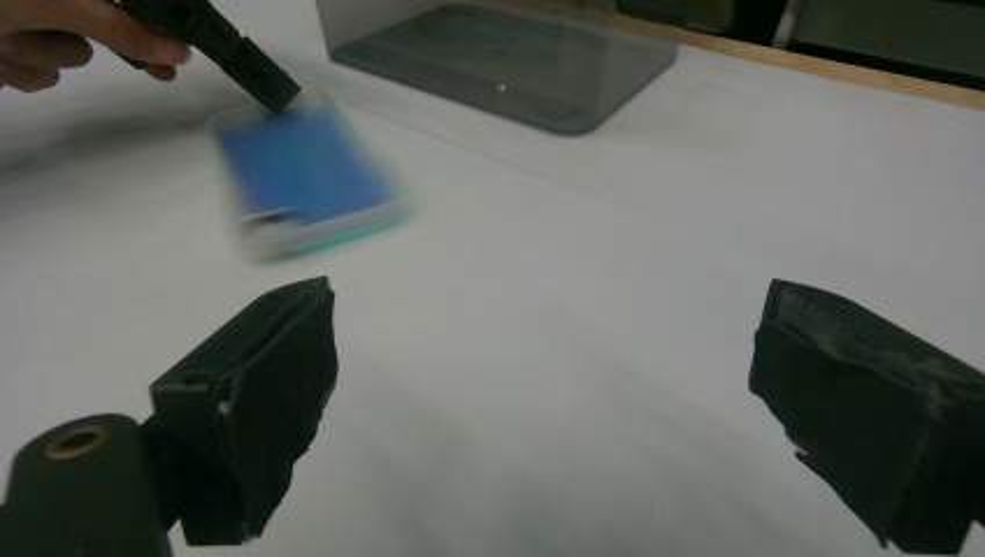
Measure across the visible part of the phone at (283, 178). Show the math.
Real span: about 6.9 cm
Opposite edges: (236, 190), (367, 157)
Span in pixels = sqrt((367 - 236)^2 + (190 - 157)^2) = 135 px
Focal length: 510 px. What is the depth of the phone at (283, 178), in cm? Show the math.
Distance = focal length * real span / span in pixels = 510 * 6.9 / 135 = 26.1 cm
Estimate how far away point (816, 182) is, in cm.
26.2
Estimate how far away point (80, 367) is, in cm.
18.0
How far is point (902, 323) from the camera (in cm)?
19.3
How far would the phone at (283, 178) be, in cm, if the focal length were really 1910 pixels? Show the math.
Distance = focal length * real span / span in pixels = 1910 * 6.9 / 135 = 97.6 cm
